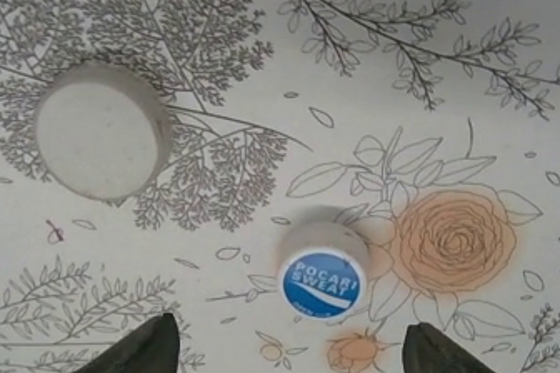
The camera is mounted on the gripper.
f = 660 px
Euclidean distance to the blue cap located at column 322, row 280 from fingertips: 58 mm
